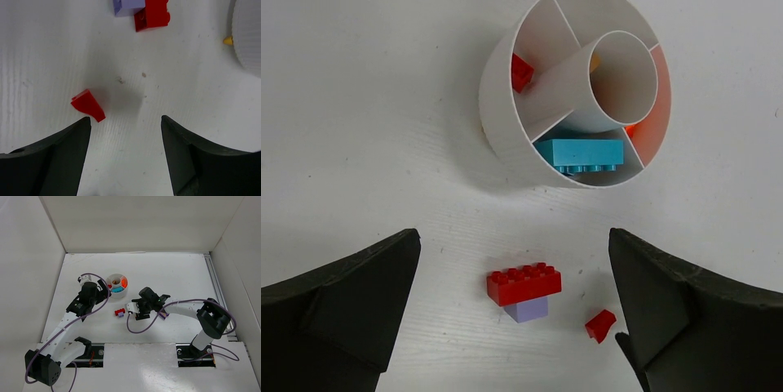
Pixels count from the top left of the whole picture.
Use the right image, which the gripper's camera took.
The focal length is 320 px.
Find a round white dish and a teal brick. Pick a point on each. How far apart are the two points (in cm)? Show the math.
Round white dish: pixel (497, 122), depth ≈ 23.3 cm
Teal brick: pixel (579, 154), depth ≈ 23.2 cm
Difference in the image plane ≈ 6.4 cm
Depth difference = 23.3 − 23.2 = 0.1 cm
Total distance = √(difference in the image plane² + depth difference²) = √(6.4² + 0.1²) = 6.4 cm
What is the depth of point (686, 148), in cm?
41.5
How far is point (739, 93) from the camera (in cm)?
45.8
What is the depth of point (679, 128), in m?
0.41
